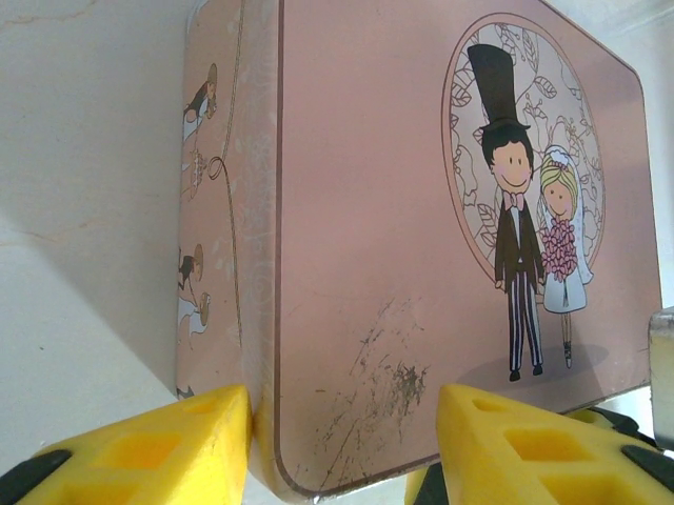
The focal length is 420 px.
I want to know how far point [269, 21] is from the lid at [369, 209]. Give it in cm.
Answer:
5.4 cm
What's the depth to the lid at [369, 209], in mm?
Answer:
114 mm
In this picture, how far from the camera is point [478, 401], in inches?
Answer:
3.2 in
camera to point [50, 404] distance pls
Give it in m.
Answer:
0.137 m
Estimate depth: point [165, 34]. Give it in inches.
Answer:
6.7 in
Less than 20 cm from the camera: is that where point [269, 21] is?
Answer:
yep
